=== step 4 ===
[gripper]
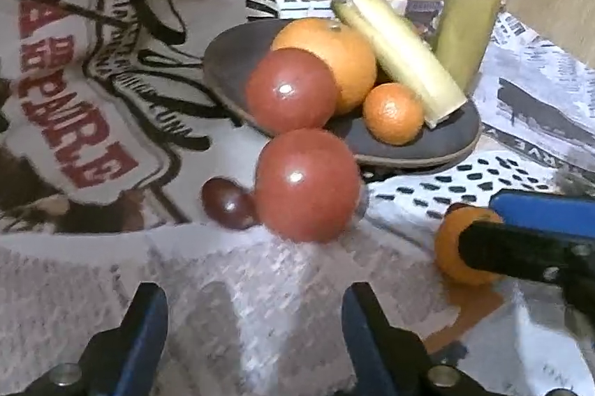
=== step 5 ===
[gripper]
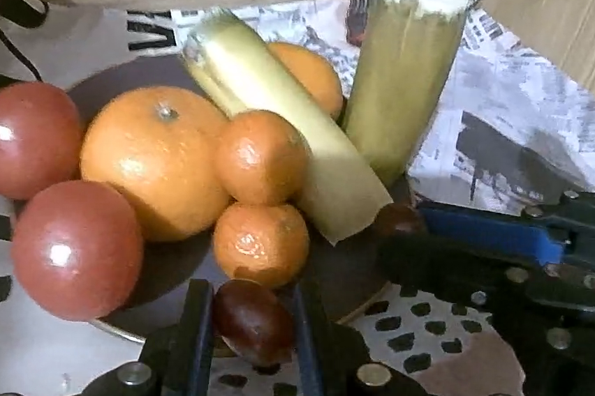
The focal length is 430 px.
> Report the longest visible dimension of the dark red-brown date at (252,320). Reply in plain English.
The actual length of the dark red-brown date at (252,320) is close to 1.1 in.
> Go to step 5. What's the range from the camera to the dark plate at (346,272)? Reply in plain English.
The distance between the lens and the dark plate at (346,272) is 6.9 in.
